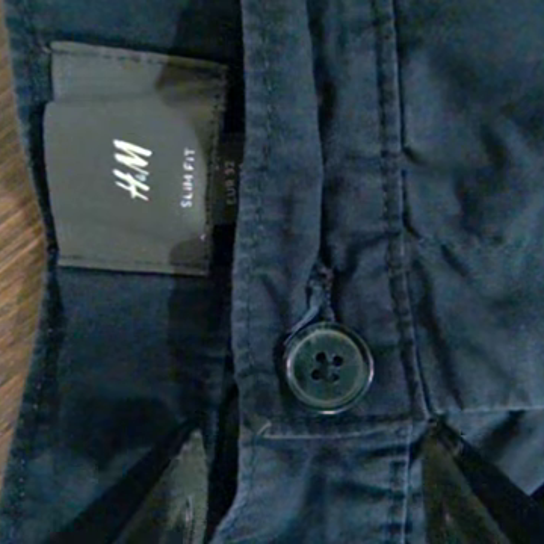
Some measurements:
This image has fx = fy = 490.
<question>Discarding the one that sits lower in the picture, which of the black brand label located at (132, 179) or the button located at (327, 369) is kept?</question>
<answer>The black brand label</answer>
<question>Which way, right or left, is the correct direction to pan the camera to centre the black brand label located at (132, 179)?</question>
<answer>Left</answer>
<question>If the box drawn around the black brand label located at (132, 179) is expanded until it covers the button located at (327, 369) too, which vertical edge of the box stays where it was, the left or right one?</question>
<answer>Left</answer>
